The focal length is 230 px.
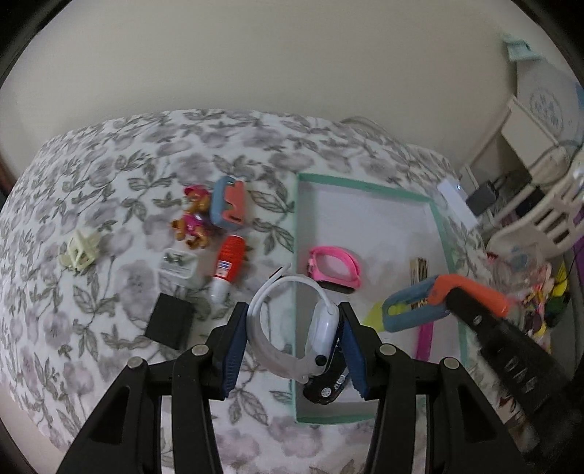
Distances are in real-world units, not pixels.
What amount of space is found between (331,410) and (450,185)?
17.04 inches

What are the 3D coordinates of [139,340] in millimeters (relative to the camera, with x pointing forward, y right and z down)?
(193, -168, 100)

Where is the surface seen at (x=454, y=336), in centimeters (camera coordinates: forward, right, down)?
(23.2, 22.6, 11.9)

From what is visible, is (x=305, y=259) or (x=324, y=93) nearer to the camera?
(x=305, y=259)

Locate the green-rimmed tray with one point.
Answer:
(369,181)

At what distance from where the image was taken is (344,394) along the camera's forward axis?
199mm

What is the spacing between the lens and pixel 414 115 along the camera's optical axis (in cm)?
39.6

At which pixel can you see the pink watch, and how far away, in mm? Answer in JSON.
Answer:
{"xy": [334, 268], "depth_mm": 262}

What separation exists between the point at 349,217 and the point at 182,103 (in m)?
0.452

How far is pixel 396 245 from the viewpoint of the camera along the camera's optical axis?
29.0 cm

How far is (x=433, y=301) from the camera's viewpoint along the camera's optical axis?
14.2cm

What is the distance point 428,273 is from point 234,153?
0.348m

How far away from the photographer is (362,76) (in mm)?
340

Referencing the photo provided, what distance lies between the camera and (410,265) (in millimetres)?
278

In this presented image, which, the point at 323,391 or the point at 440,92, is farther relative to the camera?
the point at 440,92

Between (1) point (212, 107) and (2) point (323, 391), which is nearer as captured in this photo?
(2) point (323, 391)

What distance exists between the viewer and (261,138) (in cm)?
35.4

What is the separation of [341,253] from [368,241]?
5.4 cm

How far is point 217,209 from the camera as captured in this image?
245 millimetres

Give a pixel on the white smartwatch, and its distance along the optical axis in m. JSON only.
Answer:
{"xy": [292, 328], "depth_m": 0.227}
